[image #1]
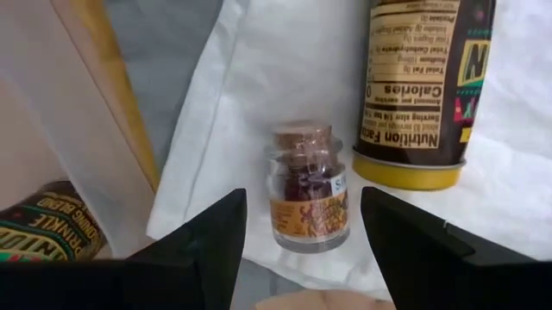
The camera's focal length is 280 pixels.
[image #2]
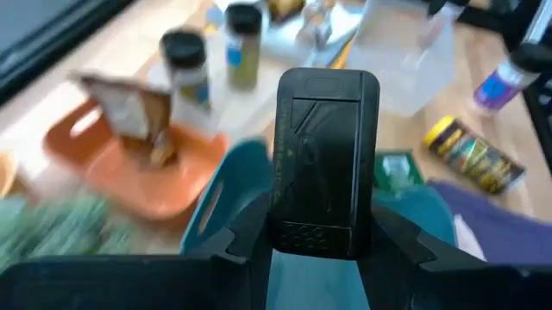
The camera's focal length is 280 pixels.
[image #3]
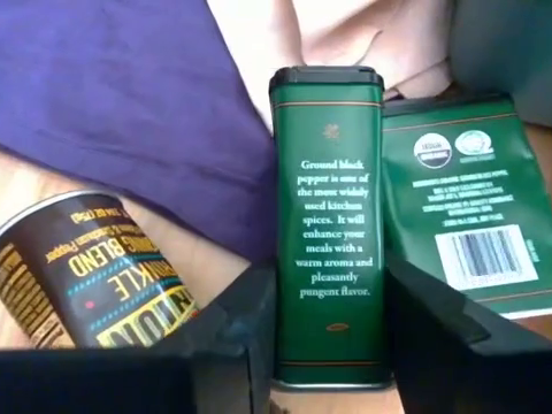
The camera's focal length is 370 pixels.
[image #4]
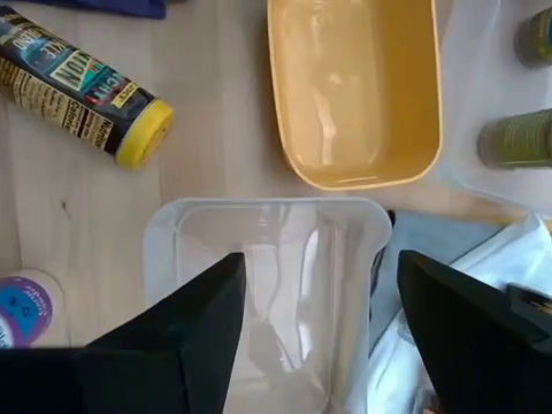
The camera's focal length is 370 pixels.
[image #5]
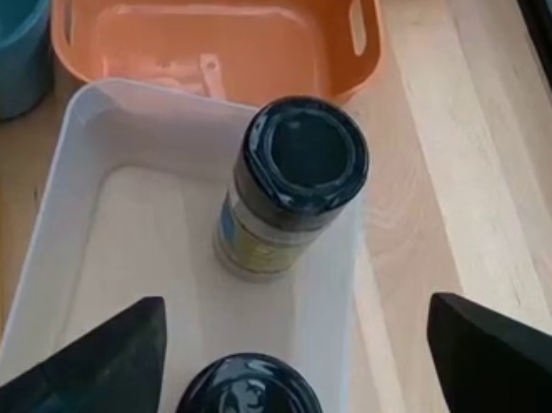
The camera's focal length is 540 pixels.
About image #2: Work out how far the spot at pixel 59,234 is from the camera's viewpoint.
~6.3 inches
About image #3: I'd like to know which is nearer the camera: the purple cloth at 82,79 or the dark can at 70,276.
The dark can
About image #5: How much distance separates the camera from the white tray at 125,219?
~10.8 inches
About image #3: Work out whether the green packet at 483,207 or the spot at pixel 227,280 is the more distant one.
The spot at pixel 227,280
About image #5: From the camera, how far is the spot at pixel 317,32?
~12.9 inches
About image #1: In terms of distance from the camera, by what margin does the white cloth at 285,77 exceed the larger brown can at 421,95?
~1.2 inches
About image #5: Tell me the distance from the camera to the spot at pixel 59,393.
~2.5 inches
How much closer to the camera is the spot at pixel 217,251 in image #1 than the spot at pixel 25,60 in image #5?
6.3 inches
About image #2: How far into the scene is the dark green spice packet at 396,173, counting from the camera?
~12.7 inches
